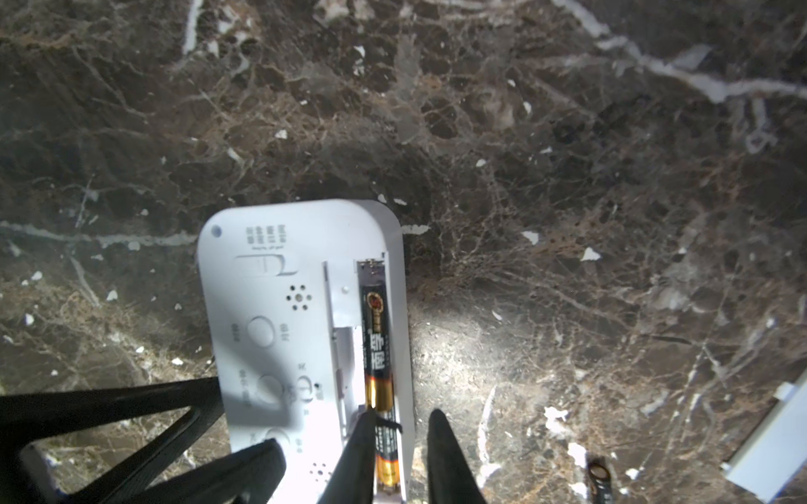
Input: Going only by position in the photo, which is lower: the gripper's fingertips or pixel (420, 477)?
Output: pixel (420, 477)
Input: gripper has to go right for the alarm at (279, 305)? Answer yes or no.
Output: no
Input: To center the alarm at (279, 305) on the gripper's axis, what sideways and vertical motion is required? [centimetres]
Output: left by 4.6 centimetres, up by 2.5 centimetres
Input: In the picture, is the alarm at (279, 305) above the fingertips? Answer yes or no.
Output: yes
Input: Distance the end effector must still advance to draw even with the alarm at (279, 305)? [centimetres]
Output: around 2.6 centimetres
